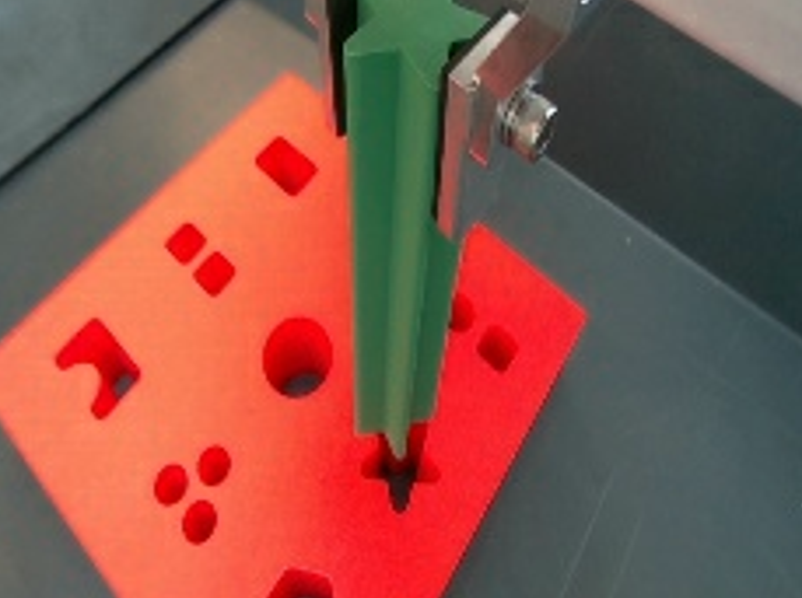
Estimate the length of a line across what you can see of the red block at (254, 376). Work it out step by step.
Physical size ~ 22.9 cm
Edge pixels: (112, 234), (451, 573)
Apparent size = sqrt((451 - 112)**2 + (573 - 234)**2) = 479 px
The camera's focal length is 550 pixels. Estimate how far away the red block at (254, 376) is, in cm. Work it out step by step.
Depth = focal length * physical size / apparent size = 550 * 22.9 / 479 = 26.3 cm
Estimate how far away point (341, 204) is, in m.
0.327
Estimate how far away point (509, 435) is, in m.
0.268
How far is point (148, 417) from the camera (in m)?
0.266
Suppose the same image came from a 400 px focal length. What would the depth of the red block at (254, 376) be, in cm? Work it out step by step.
Depth = focal length * physical size / apparent size = 400 * 22.9 / 479 = 19.1 cm
